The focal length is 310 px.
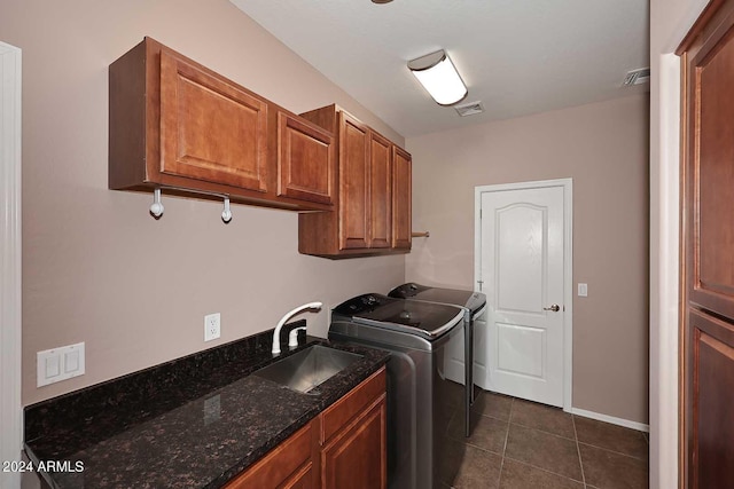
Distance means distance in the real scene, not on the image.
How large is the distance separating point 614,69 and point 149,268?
2959mm

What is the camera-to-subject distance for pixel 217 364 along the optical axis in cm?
146

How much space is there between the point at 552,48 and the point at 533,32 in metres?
0.23

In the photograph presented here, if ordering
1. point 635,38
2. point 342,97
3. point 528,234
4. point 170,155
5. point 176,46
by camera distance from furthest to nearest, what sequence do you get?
point 528,234 > point 342,97 > point 635,38 > point 176,46 > point 170,155

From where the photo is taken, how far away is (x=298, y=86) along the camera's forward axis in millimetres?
1996

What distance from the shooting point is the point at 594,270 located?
105 inches

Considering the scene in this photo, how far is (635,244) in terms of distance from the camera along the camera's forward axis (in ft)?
8.27

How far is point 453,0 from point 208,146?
4.45ft

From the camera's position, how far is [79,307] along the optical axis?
1.06m

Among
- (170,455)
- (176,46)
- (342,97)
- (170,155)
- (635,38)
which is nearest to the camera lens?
(170,455)

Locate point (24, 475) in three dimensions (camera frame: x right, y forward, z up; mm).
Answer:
(-1025, 943, -694)

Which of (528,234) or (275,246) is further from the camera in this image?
(528,234)

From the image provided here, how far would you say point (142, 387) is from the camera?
1.20m

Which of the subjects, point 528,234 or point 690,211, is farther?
point 528,234

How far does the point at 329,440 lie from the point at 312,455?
0.11 meters

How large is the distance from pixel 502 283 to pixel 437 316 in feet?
4.02

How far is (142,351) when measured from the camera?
122 centimetres

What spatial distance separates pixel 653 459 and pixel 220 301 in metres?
1.96

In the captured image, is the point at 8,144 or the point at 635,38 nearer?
the point at 8,144

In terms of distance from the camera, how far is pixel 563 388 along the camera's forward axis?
9.12ft

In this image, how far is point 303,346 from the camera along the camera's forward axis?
5.88 feet

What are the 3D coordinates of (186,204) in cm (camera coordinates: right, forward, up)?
(-79, 137, 17)

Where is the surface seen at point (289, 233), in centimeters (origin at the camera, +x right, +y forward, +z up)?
(-47, 191, 7)
